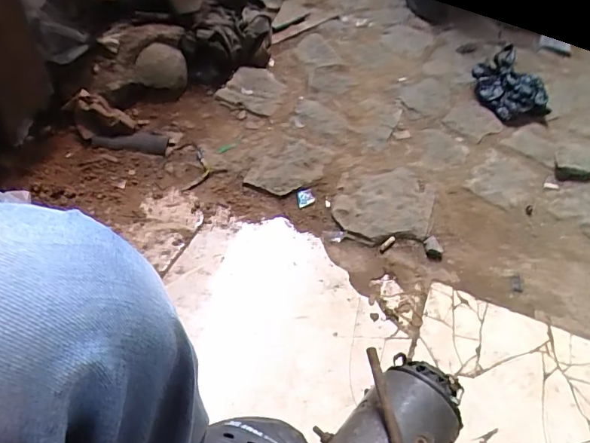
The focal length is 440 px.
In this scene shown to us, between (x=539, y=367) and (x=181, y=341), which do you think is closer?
(x=181, y=341)

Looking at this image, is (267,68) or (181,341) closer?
(181,341)

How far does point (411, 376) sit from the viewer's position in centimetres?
52.3

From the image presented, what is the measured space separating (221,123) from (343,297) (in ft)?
1.338

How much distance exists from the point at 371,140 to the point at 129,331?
28.63 inches

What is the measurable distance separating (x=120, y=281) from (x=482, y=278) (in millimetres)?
663

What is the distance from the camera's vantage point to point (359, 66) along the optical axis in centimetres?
92.7

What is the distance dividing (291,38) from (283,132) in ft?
0.685

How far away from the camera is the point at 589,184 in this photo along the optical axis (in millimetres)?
828

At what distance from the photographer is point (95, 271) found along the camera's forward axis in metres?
0.185

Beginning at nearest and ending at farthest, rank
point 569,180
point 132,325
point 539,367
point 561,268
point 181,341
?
1. point 132,325
2. point 181,341
3. point 539,367
4. point 561,268
5. point 569,180

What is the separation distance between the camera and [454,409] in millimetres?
511

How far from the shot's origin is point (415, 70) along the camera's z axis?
37.76 inches

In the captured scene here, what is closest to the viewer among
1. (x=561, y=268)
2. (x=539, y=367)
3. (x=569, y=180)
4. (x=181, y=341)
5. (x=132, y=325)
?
(x=132, y=325)

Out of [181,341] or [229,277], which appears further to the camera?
[229,277]

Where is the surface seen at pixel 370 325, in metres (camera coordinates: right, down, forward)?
(0.115, 0.159, 0.668)

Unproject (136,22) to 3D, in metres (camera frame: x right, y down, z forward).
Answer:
(-0.290, -0.362, 0.795)

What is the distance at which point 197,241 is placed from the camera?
72.3 centimetres

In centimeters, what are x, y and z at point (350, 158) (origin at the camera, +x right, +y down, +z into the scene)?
(10.6, -11.9, 82.6)

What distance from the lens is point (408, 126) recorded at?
2.835ft

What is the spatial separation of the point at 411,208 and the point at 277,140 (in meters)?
0.280

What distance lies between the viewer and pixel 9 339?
0.154 m

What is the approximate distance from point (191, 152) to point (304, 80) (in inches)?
10.54
